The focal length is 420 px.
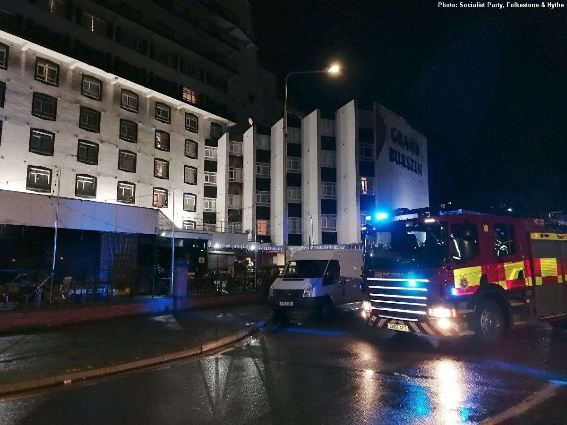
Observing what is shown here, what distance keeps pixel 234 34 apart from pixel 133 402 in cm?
4436

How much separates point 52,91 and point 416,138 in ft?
123

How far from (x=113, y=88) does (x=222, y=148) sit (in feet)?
36.7

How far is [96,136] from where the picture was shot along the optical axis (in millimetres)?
28500

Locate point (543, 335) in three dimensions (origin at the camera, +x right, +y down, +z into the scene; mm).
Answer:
(6776, 3194, 10812)

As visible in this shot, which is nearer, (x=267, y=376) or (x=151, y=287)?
(x=267, y=376)

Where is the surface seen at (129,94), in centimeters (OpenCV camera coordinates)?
(-1151, -882, 3106)

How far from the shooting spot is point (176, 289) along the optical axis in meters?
16.3

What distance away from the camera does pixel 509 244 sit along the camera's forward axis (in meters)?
9.91

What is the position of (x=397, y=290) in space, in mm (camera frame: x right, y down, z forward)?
(2558, 1760, 9344)

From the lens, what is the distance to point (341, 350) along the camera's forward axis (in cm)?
928

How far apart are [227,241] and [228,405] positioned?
28763mm

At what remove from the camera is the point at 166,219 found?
98.4 ft

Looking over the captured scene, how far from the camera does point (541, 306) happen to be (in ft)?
33.7

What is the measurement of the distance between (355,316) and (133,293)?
8.16m

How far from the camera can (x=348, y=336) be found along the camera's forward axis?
11.0m

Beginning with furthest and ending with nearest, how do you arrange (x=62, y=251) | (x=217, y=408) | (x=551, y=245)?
(x=62, y=251) → (x=551, y=245) → (x=217, y=408)

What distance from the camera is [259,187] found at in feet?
135

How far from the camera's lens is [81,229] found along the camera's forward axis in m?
24.1

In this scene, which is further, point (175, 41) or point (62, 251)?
point (175, 41)

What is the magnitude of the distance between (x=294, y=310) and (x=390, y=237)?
17.2 ft

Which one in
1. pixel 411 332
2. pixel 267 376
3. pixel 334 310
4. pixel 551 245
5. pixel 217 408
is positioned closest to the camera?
pixel 217 408

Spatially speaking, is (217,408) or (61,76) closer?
(217,408)
